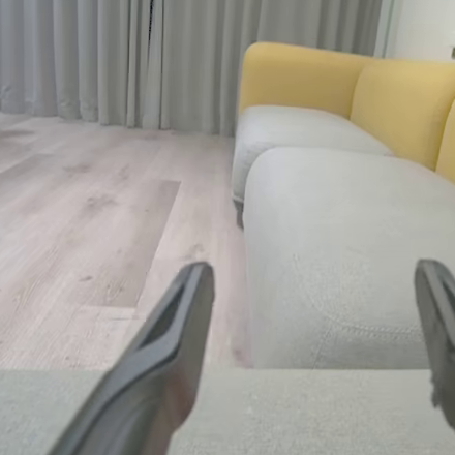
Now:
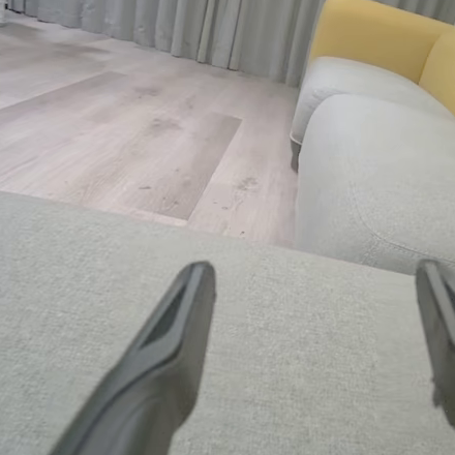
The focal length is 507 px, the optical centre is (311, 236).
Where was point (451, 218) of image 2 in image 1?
[402, 283]
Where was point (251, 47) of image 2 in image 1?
[180, 104]
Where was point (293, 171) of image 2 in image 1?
[239, 229]
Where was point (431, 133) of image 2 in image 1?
[369, 180]
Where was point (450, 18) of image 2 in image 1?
[368, 50]
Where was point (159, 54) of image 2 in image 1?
[87, 125]
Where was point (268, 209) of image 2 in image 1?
[219, 277]
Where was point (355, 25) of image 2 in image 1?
[278, 71]
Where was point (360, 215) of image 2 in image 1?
[309, 297]
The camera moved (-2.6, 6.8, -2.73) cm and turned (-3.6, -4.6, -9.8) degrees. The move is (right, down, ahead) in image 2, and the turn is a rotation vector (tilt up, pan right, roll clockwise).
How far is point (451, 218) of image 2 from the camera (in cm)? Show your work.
Same point in image 1: (402, 283)
Lens distortion: small
Without the rotation = (402, 283) rotated by (3.6, 4.6, 9.8) degrees = (437, 270)
Shift in y = 270 - 218 = 52 px
Pixels from centre = 270 - 236 = 34 px
Depth = (focal length * move down - pixels from centre * move ahead) / shift = (507 * 6.8 - 34 * (-2.73)) / 52 = (3447.6 - (-92.82)) / 52 = 3540.42 / 52 = 68.1 cm
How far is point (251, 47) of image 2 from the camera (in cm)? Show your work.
Same point in image 1: (180, 104)
Lens distortion: small
Without the rotation = (180, 104) rotated by (3.6, 4.6, 9.8) degrees = (247, 55)
Shift in y = 55 - 47 = 8 px, too small to triangulate
Depth ≈ 349.4 cm
